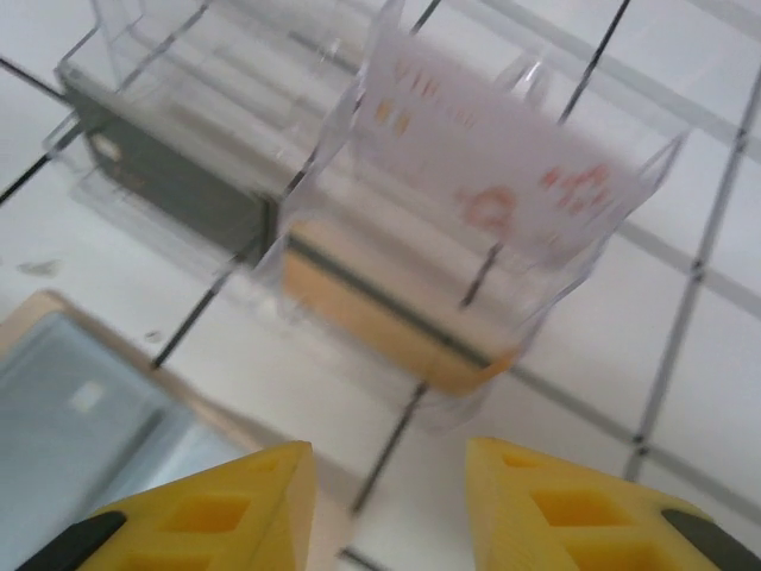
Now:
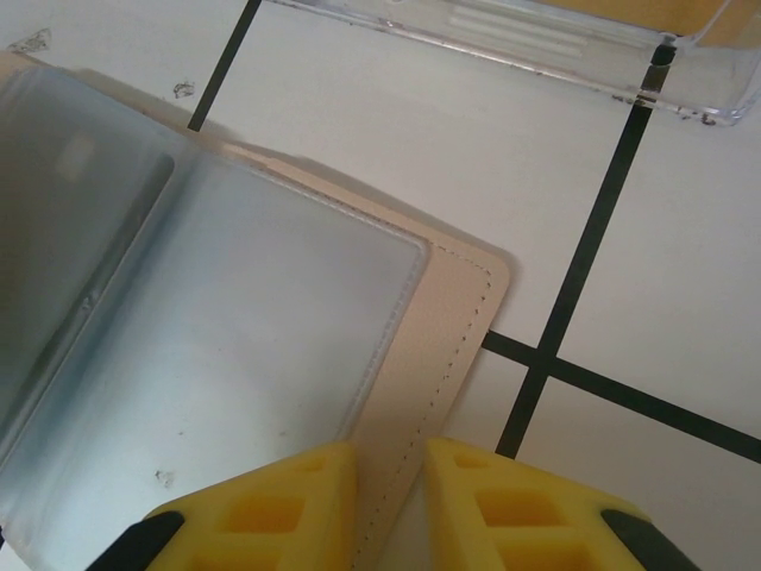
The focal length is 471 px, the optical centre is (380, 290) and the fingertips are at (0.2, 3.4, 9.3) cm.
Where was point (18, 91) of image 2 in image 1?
[43, 329]
